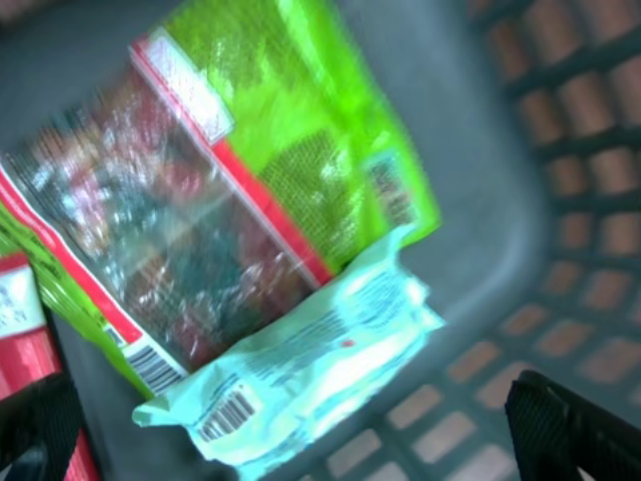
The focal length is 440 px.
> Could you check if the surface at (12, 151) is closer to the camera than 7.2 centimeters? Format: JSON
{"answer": false}
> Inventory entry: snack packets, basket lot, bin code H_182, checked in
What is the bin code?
The bin code is H_182.
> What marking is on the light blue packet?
It has a black and white barcode near one end.
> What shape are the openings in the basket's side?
They are roughly rectangular with rounded corners.
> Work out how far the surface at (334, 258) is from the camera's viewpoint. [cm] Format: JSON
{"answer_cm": 20.1}
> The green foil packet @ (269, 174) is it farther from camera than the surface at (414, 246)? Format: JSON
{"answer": false}
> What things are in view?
A green bag with a clear window, a light blue packet, a red item, a dark basket and black gripper fingers.
